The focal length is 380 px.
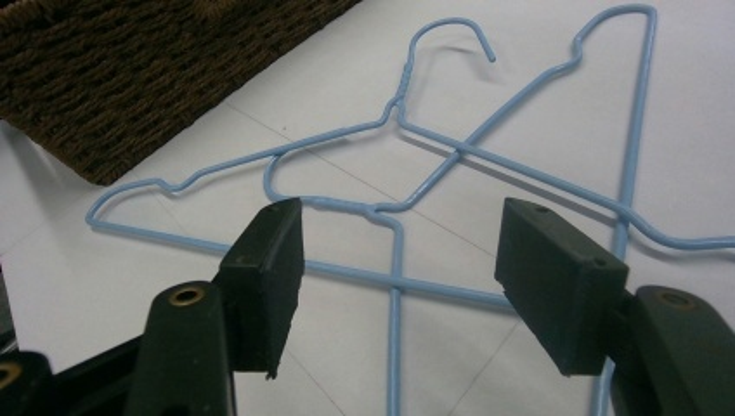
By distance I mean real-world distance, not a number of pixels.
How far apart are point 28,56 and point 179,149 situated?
3.95 inches

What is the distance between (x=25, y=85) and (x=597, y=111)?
1.111 ft

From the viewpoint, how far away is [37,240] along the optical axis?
27.2cm

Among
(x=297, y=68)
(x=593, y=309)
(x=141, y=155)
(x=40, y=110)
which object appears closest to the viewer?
(x=593, y=309)

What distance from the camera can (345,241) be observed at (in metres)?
0.197

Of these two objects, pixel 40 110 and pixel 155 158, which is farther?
pixel 155 158

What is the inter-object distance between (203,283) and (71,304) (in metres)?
0.217

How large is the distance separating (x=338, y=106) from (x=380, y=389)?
193mm

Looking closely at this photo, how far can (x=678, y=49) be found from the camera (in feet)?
0.706

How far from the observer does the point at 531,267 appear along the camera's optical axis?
3.49 inches

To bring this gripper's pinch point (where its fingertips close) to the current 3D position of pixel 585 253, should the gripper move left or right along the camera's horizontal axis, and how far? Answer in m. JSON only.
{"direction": "right", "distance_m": 0.035}

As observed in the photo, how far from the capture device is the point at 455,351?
0.149 meters

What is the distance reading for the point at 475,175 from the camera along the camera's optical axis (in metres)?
0.200

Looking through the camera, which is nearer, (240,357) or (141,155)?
(240,357)

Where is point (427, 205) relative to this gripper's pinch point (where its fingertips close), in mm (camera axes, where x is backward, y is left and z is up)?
(-85, -23, 10)

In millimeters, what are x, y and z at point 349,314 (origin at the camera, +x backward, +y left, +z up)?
(-172, 8, -48)

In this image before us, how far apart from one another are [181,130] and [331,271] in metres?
0.205

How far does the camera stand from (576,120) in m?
0.204

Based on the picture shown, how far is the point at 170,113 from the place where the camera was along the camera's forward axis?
0.976 ft

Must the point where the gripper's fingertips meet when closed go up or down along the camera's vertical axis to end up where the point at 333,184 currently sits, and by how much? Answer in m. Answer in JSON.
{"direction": "up", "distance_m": 0.023}

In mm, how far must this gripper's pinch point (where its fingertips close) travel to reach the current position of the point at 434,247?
73

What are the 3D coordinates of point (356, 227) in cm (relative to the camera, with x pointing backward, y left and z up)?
(-20.1, 0.5, -1.0)

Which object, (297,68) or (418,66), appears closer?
(418,66)

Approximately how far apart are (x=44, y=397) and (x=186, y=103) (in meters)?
0.290

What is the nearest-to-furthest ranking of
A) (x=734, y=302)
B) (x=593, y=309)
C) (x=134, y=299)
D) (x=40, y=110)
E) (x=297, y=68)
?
(x=593, y=309), (x=734, y=302), (x=134, y=299), (x=40, y=110), (x=297, y=68)

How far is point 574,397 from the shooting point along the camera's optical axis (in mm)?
129

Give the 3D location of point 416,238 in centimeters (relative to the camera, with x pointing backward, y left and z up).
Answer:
(-18.7, -2.5, -1.5)
